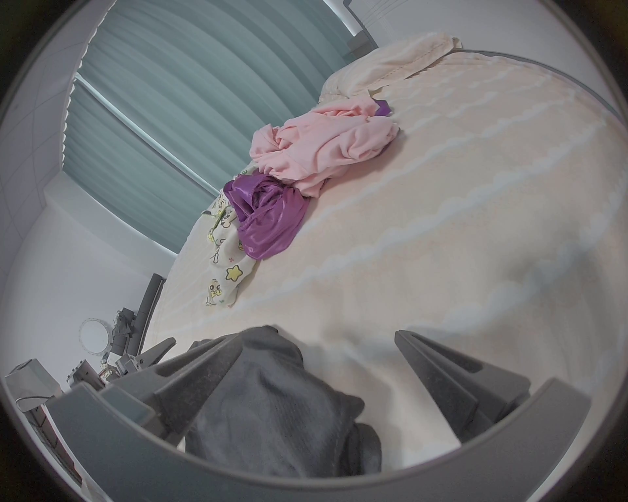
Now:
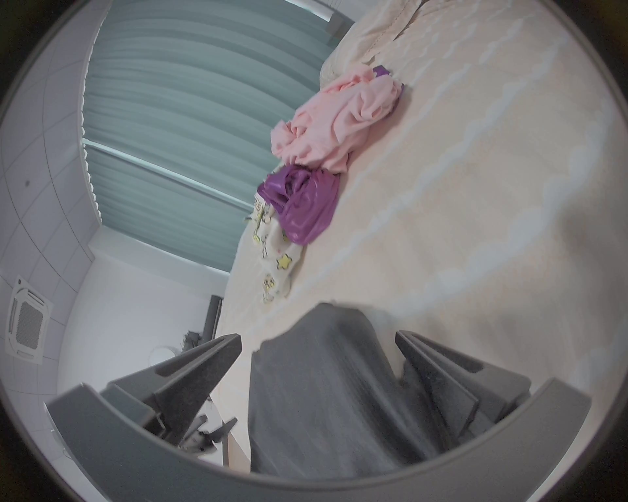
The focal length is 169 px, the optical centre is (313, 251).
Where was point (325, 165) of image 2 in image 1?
[298, 185]
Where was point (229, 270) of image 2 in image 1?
[176, 252]
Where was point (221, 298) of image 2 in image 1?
[163, 279]
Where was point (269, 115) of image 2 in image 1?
[261, 106]
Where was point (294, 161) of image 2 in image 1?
[269, 172]
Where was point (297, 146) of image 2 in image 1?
[276, 159]
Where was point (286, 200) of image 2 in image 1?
[250, 210]
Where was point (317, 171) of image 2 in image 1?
[289, 189]
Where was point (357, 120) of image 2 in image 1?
[343, 156]
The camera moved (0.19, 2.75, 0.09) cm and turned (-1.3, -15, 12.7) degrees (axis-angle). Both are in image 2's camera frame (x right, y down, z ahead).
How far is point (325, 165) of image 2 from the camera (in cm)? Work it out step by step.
Same point in image 1: (298, 185)
Lens distortion: too large to triangulate
Estimated depth: about 22.6 cm
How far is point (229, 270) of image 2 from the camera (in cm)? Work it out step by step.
Same point in image 1: (176, 252)
Lens distortion: too large to triangulate
Estimated depth: about 267.8 cm
